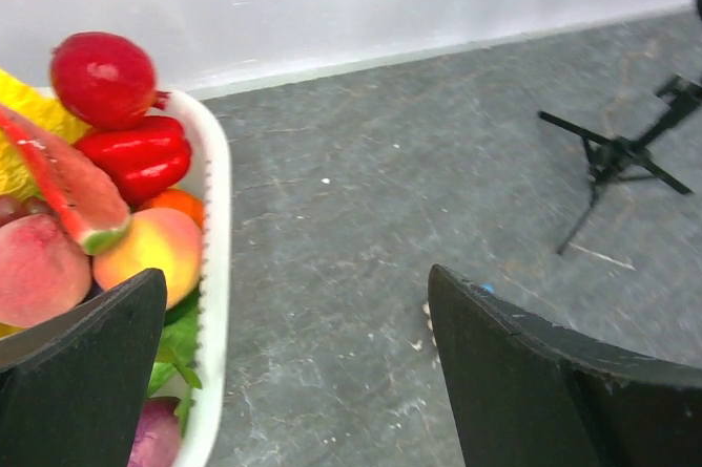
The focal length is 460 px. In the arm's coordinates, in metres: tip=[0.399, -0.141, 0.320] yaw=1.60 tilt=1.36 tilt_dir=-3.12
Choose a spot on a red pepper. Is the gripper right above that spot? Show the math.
Red pepper: pixel (141, 154)
Spot straight below the gripper: (295, 394)
Error right in the image: about -0.122 m
Error up in the image: about 0.164 m
Image right, in the arm's axes = (cos(yaw), sin(yaw)) = (cos(1.60), sin(1.60)) = (-0.029, 1.000)
Image up, in the arm's axes = (-sin(yaw), cos(yaw)) = (-1.000, -0.029)
Move = error right * image right + error up * image up = -0.122 * (-0.029, 1.000) + 0.164 * (-1.000, -0.029) = (-0.160, -0.127) m
Target = tip + move = (0.399, -0.141) + (-0.160, -0.127) = (0.239, -0.268) m
Length of the move = sqrt((-0.160)^2 + (-0.127)^2) = 0.204 m
Lined up (within 0.02 m)? 0.204 >= 0.02, so no
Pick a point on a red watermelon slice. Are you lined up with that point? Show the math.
Red watermelon slice: pixel (76, 186)
Spot straight below the gripper: (295, 394)
Error right in the image: about -0.146 m
Error up in the image: about 0.109 m
Image right, in the arm's axes = (cos(yaw), sin(yaw)) = (cos(1.60), sin(1.60)) = (-0.029, 1.000)
Image up, in the arm's axes = (-sin(yaw), cos(yaw)) = (-1.000, -0.029)
Move = error right * image right + error up * image up = -0.146 * (-0.029, 1.000) + 0.109 * (-1.000, -0.029) = (-0.105, -0.149) m
Target = tip + move = (0.399, -0.141) + (-0.105, -0.149) = (0.294, -0.290) m
Length of the move = sqrt((-0.105)^2 + (-0.149)^2) = 0.182 m
Lined up (within 0.02 m)? 0.182 >= 0.02, so no
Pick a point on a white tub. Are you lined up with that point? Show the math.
White tub: pixel (206, 183)
Spot straight below the gripper: (295, 394)
Error right in the image: about -0.067 m
Error up in the image: about 0.135 m
Image right, in the arm's axes = (cos(yaw), sin(yaw)) = (cos(1.60), sin(1.60)) = (-0.029, 1.000)
Image up, in the arm's axes = (-sin(yaw), cos(yaw)) = (-1.000, -0.029)
Move = error right * image right + error up * image up = -0.067 * (-0.029, 1.000) + 0.135 * (-1.000, -0.029) = (-0.133, -0.071) m
Target = tip + move = (0.399, -0.141) + (-0.133, -0.071) = (0.266, -0.212) m
Length of the move = sqrt((-0.133)^2 + (-0.071)^2) = 0.151 m
Lined up (within 0.02 m)? 0.151 >= 0.02, so no
